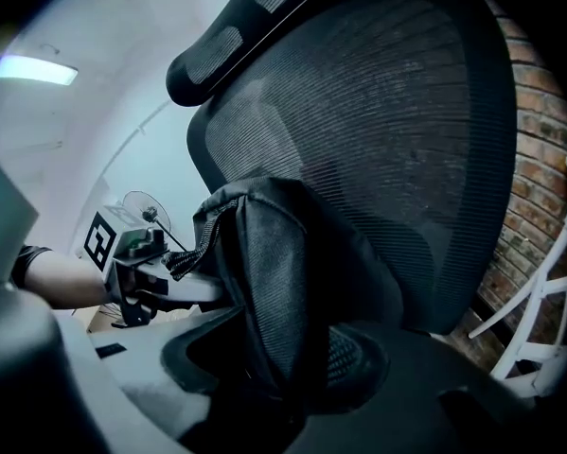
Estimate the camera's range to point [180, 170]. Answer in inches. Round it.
Around 59 inches.
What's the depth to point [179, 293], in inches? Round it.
Depth: 5 inches.
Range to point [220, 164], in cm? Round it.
Estimated at 29 centimeters.
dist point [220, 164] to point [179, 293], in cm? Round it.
Just about 27 centimeters.
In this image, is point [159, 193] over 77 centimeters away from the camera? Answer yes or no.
Yes.
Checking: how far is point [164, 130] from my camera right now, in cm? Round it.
124 centimeters, roughly.
